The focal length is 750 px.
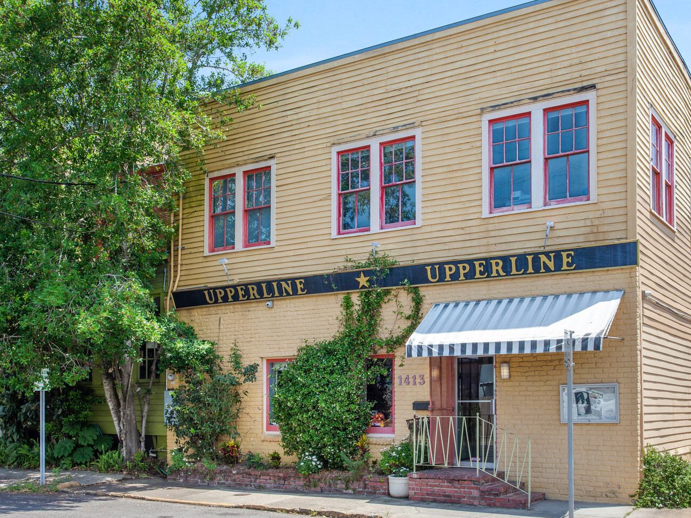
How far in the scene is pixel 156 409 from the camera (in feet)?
55.9

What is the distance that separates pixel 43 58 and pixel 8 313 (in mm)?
4763

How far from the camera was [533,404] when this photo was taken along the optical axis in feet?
38.9

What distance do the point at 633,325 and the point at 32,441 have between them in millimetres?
13740

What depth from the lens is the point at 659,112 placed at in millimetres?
13047

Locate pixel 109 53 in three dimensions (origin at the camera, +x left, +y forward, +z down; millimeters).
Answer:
(4335, 13839, -3767)

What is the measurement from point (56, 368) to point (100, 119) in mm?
4686

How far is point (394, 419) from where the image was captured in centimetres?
1333

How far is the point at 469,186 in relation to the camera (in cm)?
1293

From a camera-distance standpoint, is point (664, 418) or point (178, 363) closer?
point (664, 418)

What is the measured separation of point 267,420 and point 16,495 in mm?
4644

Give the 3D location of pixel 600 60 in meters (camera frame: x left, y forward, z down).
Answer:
(-4.09, 11.87, -3.18)

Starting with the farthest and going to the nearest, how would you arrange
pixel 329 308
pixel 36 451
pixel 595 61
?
1. pixel 36 451
2. pixel 329 308
3. pixel 595 61

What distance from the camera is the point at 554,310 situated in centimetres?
1136

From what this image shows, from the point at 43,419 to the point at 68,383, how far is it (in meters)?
0.77

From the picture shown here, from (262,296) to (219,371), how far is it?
1.78m

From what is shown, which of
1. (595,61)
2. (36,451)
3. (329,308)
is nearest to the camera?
(595,61)

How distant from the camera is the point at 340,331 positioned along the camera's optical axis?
46.3 feet

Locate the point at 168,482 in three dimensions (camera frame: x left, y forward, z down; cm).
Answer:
(345, 1471, 435)

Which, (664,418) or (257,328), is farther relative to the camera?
(257,328)

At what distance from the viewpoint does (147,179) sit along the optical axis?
16.3m

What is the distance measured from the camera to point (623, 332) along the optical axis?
11224mm

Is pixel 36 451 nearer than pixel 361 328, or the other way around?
pixel 361 328
